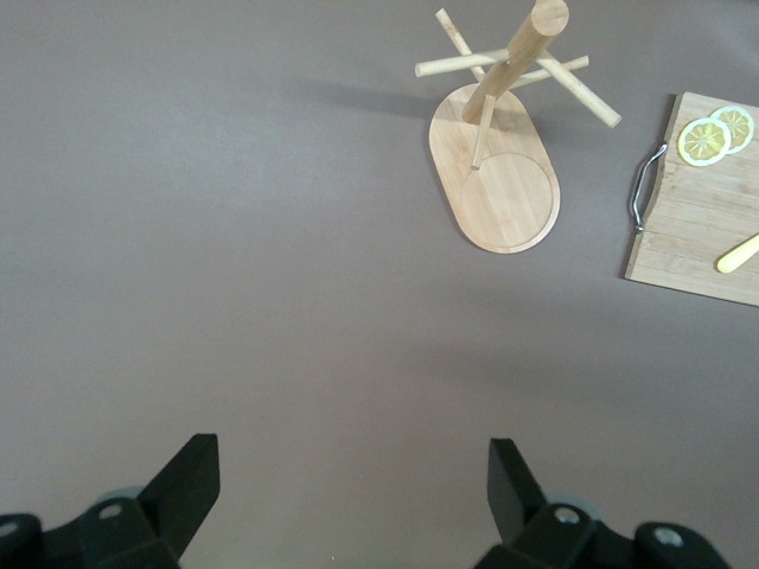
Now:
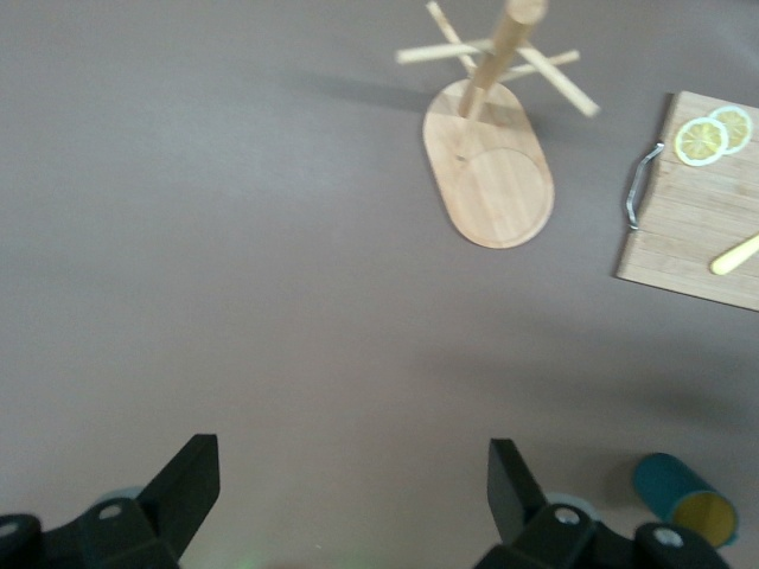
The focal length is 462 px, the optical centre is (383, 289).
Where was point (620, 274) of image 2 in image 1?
[628, 275]
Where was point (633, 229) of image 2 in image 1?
[640, 230]
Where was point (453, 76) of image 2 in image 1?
[460, 82]
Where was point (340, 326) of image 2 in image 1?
[349, 336]
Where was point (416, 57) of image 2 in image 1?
[434, 70]
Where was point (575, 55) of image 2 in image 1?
[585, 61]
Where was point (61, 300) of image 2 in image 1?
[61, 319]
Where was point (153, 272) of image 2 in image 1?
[156, 287]
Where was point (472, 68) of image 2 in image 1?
[481, 75]
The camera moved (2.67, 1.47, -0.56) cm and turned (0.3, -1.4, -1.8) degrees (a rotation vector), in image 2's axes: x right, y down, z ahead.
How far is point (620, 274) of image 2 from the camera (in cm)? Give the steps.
Same point in image 1: (628, 275)
Lens distortion: small
With the camera's turn undone = (628, 275) rotated by (-0.3, 1.4, 1.8) degrees = (643, 285)
Disparity in x = 643 - 620 = 23 px
Pixels from centre = 643 - 383 = 260 px
Depth = (focal length * move right - pixels from centre * move ahead) / disparity = (462 * 2.67 - 260 * (-0.56)) / 23 = (1233.54 - (-145.6)) / 23 = 1379.14 / 23 = 60.0 cm
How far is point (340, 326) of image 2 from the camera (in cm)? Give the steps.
Same point in image 1: (349, 336)
Lens distortion: small
With the camera's turn undone = (349, 336) rotated by (-0.3, 1.4, 1.8) degrees = (359, 337)
Disparity in x = 359 - 340 = 19 px
Pixels from centre = 359 - 383 = -24 px
Depth = (focal length * move right - pixels from centre * move ahead) / disparity = (462 * 2.67 - (-24) * (-0.56)) / 19 = (1233.54 - 13.44) / 19 = 1220.1 / 19 = 64.2 cm
